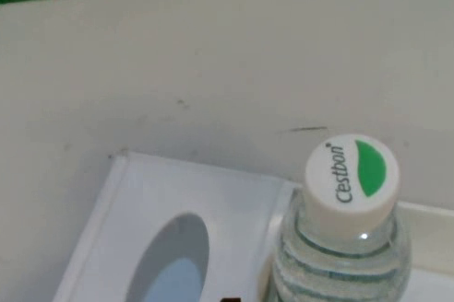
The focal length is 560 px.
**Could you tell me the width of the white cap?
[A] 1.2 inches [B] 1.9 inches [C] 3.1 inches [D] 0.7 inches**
[A] 1.2 inches

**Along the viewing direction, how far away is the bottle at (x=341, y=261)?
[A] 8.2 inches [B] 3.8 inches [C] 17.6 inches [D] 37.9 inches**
[A] 8.2 inches

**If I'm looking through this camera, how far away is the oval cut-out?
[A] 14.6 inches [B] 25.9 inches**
[A] 14.6 inches

